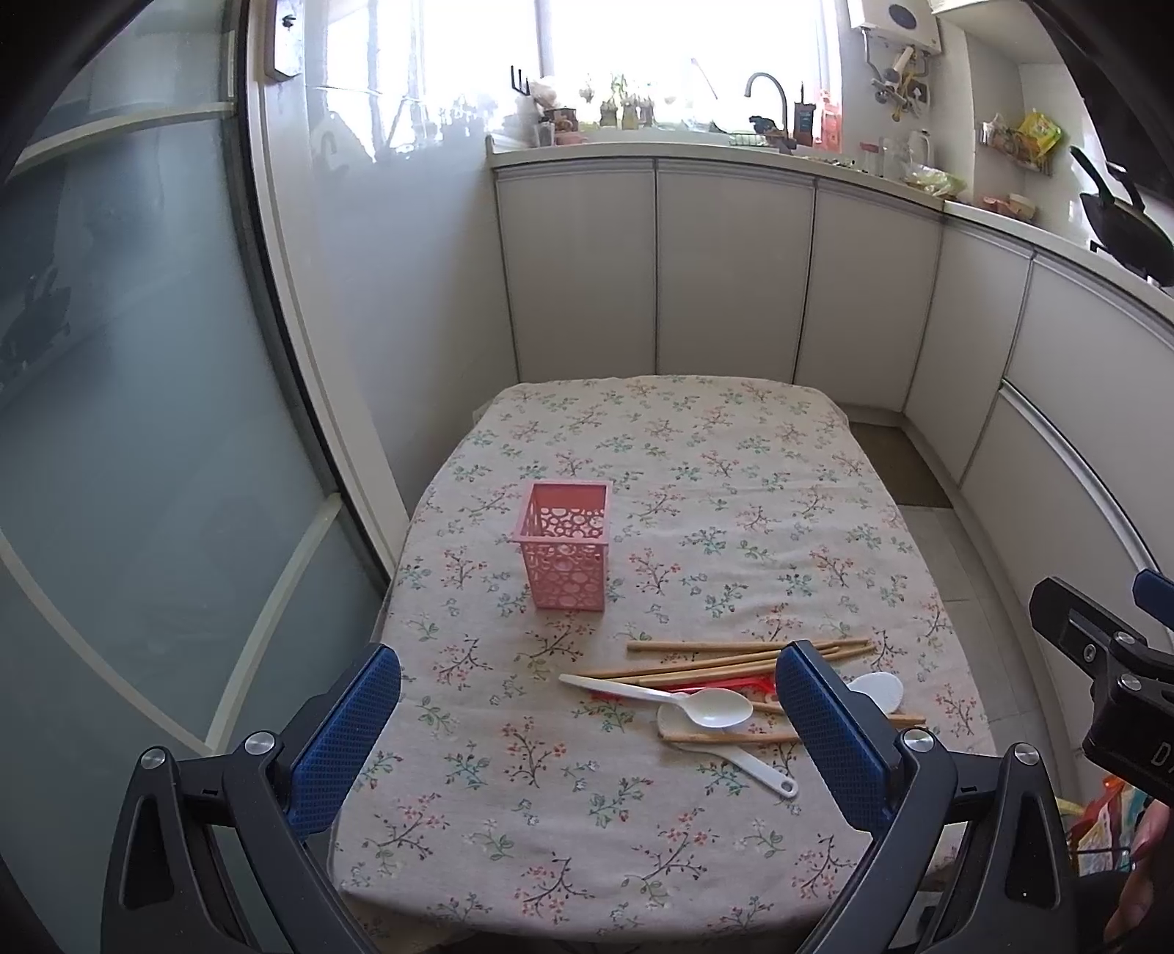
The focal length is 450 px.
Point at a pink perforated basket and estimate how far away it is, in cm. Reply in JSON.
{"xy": [580, 568], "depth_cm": 38.3}
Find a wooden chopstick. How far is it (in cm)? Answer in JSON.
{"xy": [633, 643], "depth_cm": 39.2}
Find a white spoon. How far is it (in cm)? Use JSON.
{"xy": [711, 707], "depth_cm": 34.0}
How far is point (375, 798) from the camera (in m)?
0.284
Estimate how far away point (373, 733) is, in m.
0.086
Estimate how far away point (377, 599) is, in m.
0.454
